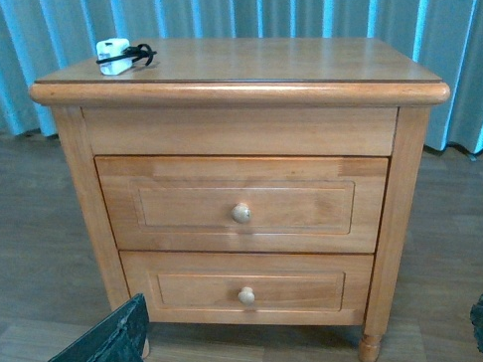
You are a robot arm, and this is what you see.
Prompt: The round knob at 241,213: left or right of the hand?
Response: left

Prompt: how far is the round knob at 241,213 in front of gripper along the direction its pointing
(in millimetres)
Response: 375 millimeters

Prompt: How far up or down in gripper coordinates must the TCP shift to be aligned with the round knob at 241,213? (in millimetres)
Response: down: 189 millimeters

